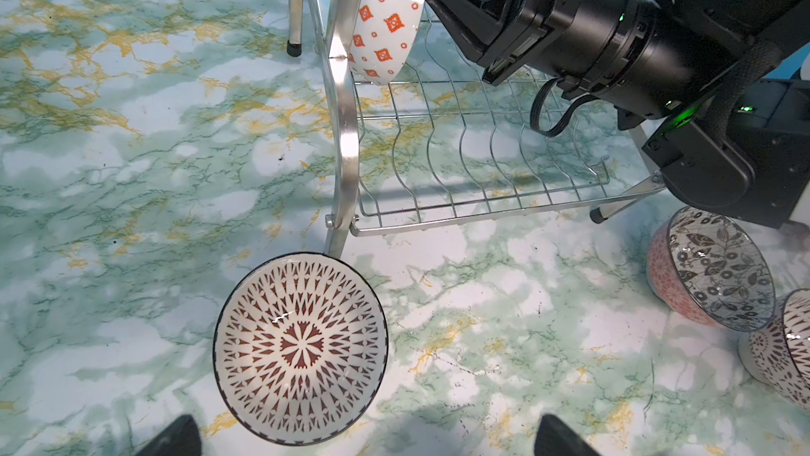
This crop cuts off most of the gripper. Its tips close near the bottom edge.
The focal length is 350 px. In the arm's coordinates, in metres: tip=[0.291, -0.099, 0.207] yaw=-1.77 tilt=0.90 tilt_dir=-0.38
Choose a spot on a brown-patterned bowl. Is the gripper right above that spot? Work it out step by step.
Brown-patterned bowl: at (300, 348)
Spot straight below the gripper: (308, 413)
Offset right in the image ≈ -0.007 m
Offset up in the image ≈ 0.043 m
Image right, in the arm's axes = (cos(yaw), sin(yaw)) = (cos(-1.77), sin(-1.77)) = (-0.198, -0.980)
Image up, in the arm's axes = (-sin(yaw), cos(yaw)) = (0.980, -0.198)
Move = offset right · image right + offset up · image up = -0.007 · (-0.198, -0.980) + 0.043 · (0.980, -0.198) = (0.044, -0.002) m
Target = tip + move = (0.291, -0.099) + (0.044, -0.002) = (0.335, -0.101) m
Distance to move = √(0.044² + (-0.002)²) = 0.044 m
Lined up (within 0.02 m)? 0.044 ≥ 0.02, so no
